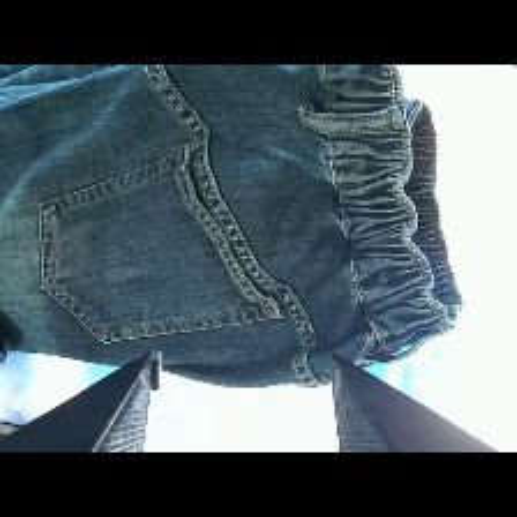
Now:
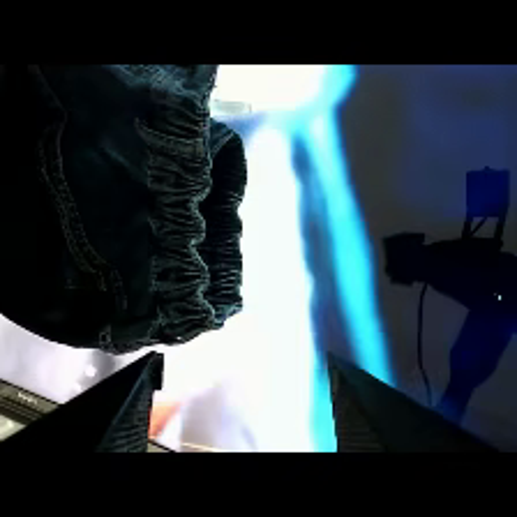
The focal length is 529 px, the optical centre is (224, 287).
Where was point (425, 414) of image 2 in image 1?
on the gripper
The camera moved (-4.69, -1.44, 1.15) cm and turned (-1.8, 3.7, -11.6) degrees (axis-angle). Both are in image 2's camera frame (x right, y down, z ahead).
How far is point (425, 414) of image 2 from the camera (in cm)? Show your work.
Match in image 1: it moves with the camera, so can't triangulate
Depth ≈ 12.1 cm
